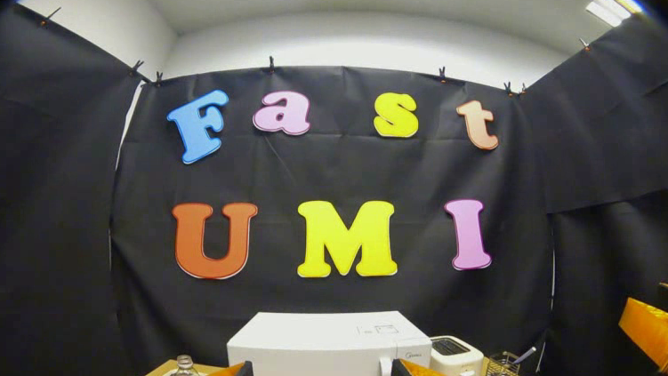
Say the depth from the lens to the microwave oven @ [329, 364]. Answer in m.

~0.418 meters

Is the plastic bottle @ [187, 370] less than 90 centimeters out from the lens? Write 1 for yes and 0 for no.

1

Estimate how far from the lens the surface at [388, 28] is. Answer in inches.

~61.9 inches

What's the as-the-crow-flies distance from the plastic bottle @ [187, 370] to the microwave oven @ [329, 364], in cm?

~27.1 centimeters

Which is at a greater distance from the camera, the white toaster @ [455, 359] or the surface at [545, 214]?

the surface at [545, 214]

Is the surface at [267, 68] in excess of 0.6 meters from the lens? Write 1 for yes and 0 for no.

1

